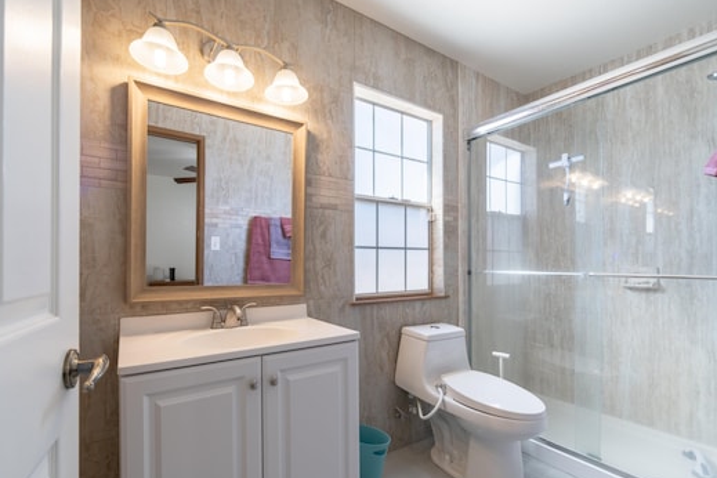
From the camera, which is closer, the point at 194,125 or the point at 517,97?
the point at 194,125

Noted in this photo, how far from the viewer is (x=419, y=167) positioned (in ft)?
7.55

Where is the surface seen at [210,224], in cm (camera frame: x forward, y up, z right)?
(142, 6, -64)

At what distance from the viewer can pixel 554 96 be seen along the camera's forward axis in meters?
1.99

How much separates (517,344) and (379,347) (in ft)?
3.30

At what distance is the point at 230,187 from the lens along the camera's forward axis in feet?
4.86

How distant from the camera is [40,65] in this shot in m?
0.47

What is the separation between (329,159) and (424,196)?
2.61 feet

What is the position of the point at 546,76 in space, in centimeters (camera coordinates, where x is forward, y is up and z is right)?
(266, 120, 140)

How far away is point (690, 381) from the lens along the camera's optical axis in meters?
1.97

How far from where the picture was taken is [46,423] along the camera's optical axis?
0.44 metres

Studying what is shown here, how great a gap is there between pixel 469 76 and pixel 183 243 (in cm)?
222

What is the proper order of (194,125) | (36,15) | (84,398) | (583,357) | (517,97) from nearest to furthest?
(36,15) < (84,398) < (194,125) < (583,357) < (517,97)

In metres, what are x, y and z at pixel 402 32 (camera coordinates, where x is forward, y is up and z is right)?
(2.12, 1.24, 0.26)

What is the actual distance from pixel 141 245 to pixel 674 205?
111 inches

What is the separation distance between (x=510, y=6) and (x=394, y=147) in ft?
3.03

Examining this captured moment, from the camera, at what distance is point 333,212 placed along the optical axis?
1.77 meters

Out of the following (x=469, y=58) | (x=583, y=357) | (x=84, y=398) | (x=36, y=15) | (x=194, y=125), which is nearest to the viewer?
(x=36, y=15)

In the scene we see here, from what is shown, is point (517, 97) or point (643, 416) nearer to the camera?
point (643, 416)

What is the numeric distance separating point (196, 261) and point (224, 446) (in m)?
0.73

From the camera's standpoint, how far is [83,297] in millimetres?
1130

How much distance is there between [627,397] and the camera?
2.16 metres

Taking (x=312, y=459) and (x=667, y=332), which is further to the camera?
(x=667, y=332)
